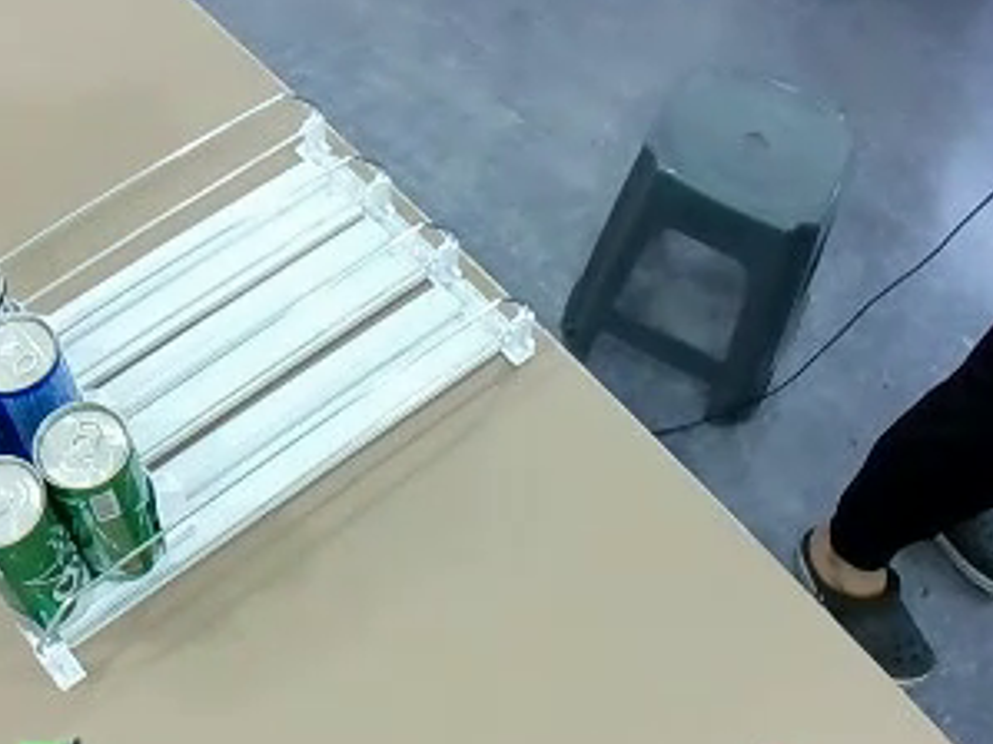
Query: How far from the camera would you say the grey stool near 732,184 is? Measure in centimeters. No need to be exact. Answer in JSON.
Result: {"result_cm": 147}
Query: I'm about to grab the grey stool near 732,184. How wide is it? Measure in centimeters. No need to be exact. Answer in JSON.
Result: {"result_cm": 29}
